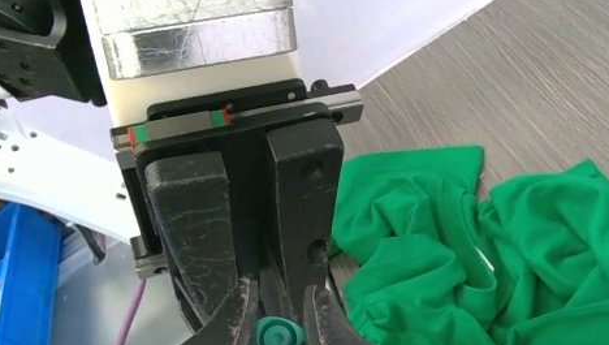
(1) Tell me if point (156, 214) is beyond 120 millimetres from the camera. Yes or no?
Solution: Yes
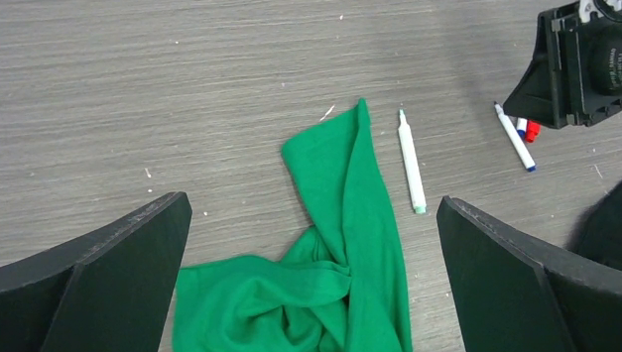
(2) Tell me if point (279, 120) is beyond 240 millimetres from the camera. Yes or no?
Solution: Yes
